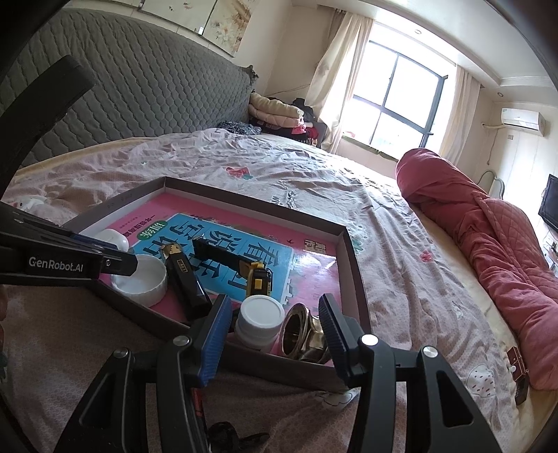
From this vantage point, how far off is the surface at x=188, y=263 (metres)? 0.166 meters
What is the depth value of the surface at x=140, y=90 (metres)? 0.551 meters
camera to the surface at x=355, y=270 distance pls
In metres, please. 0.217 meters
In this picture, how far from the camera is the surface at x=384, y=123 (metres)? 2.752 meters
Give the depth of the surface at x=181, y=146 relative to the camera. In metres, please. 0.592 meters
